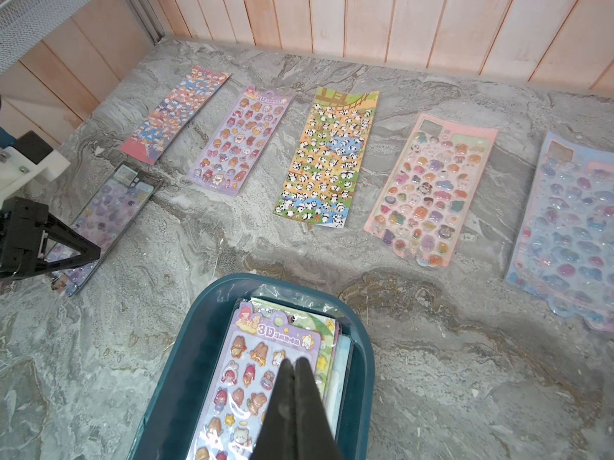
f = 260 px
the lilac sheet @ (110, 212) observed depth: 38.5 cm
the dark teal storage box @ (182, 378) depth estimate: 22.9 cm
measured depth of point (578, 377): 22.9 cm
camera-to-point (27, 285) distance: 35.7 cm
point (536, 423)/point (592, 207) closer to camera: Point (536, 423)
est. distance point (163, 174) to point (578, 377): 53.7 cm
point (163, 174) camera depth: 41.0 cm
